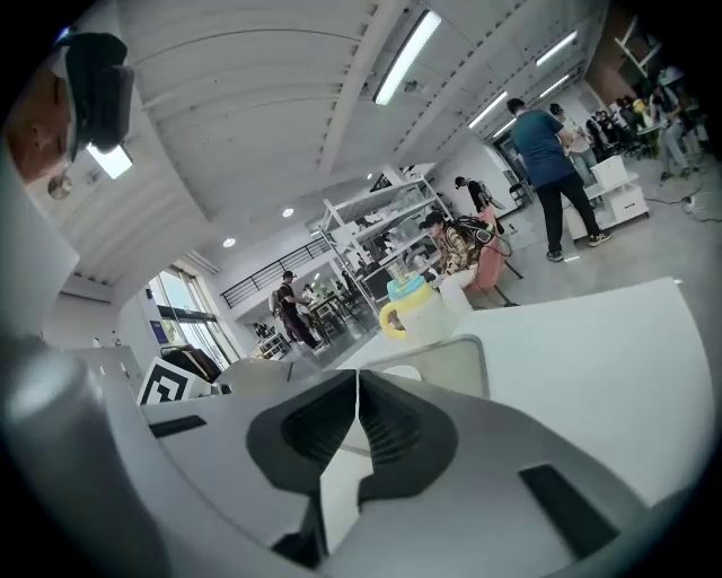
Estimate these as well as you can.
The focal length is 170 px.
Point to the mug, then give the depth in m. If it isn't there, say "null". (407,307), 0.38 meters
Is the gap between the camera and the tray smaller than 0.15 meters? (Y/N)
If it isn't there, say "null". N.
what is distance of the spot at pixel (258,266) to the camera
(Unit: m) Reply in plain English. Around 4.82 meters.
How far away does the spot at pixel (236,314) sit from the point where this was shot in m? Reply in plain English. Estimated at 4.51 meters.
